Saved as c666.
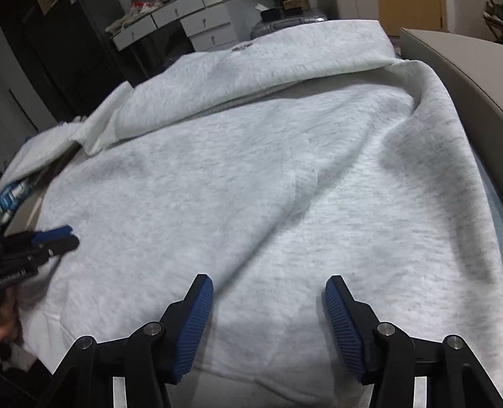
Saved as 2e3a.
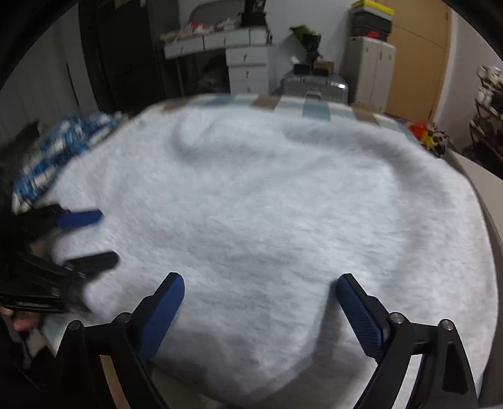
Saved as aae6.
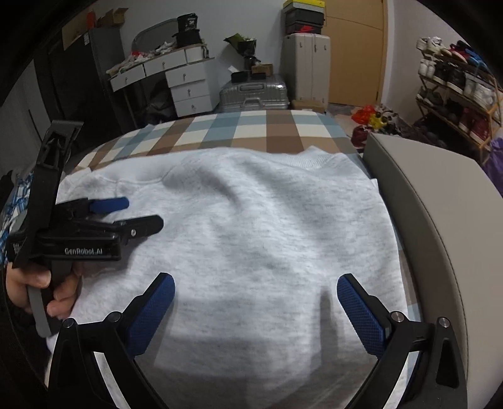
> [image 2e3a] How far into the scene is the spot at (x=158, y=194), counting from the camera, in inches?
7.2 inches.
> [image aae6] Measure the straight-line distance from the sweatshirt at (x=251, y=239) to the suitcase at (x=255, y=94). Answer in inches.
48.3 inches.
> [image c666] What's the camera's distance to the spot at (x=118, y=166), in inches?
10.0 inches.
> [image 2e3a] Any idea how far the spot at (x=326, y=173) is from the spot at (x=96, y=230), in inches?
9.4 inches.
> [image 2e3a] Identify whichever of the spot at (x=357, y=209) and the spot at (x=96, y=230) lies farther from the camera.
The spot at (x=96, y=230).
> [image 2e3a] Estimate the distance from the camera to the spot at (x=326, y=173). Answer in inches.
6.6 inches.
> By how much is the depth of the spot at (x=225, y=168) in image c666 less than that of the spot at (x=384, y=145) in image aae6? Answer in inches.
1.2 inches.
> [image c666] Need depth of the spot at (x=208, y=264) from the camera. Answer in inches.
5.4 inches.
